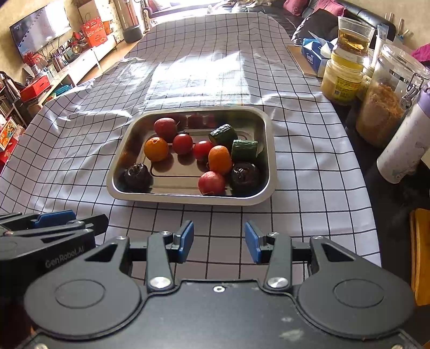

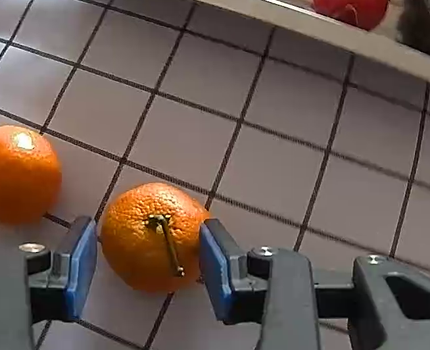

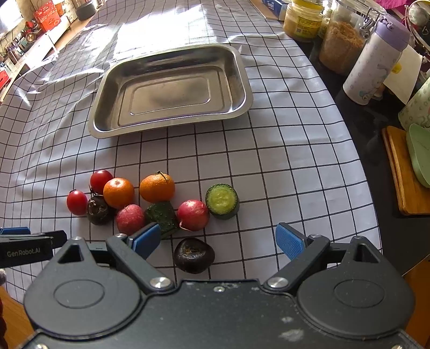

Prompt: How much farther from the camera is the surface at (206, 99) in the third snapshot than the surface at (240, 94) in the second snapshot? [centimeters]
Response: 8.5 centimeters.

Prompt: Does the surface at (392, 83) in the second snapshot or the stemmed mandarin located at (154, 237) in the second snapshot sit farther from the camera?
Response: The surface at (392, 83) in the second snapshot.

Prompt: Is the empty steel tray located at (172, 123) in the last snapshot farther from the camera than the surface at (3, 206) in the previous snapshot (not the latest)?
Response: Yep.

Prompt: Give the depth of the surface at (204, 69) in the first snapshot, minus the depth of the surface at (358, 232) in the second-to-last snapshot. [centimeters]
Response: 26.3 centimeters.

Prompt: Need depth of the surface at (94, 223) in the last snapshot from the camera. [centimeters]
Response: 22.3 centimeters.

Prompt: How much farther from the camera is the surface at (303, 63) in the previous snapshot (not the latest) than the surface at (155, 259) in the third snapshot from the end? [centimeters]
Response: 15.6 centimeters.

